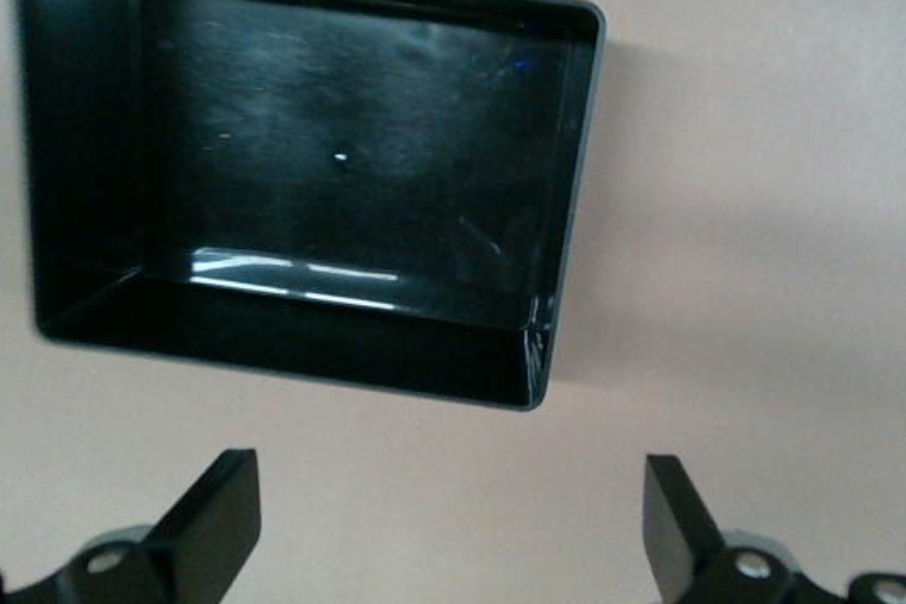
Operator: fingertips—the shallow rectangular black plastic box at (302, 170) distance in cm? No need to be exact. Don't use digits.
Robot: Thirty-six centimetres
